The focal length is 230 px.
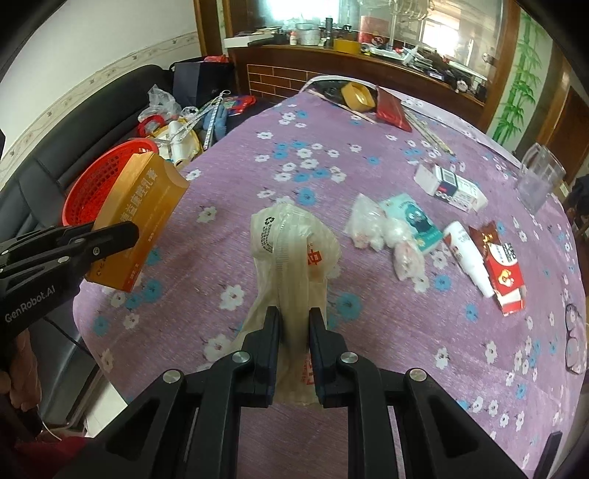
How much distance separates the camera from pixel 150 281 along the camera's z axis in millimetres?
208

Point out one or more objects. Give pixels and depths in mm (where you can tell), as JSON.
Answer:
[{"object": "red mesh basket", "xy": [92, 184]}, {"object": "tape roll", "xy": [355, 96], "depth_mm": 370}, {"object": "clear glass", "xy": [539, 181]}, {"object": "white plastic bag", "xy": [295, 251], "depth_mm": 109}, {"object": "red-white wrapper", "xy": [504, 273]}, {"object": "teal packet", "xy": [416, 221], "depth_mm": 222}]

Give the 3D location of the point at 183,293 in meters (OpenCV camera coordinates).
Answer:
(-0.105, 0.039, 0.203)

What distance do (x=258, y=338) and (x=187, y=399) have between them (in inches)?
1.54

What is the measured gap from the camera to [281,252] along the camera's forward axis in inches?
4.35

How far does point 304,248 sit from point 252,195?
7.13 inches

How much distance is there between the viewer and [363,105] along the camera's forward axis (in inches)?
15.03

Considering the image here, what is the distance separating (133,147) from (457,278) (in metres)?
0.54

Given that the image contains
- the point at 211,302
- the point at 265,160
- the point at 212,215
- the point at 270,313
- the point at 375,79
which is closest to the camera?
the point at 270,313

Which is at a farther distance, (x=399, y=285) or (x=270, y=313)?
(x=399, y=285)

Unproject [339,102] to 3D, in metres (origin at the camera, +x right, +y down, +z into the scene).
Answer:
(0.107, -0.328, 0.402)

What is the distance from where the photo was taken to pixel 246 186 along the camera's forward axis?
278 millimetres

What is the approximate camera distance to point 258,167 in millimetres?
298

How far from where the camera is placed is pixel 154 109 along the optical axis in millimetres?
742

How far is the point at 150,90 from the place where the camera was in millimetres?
721

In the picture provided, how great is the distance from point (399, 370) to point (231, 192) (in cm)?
27.2

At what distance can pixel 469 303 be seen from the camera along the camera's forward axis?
0.626 feet

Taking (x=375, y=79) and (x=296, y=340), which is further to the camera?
(x=375, y=79)
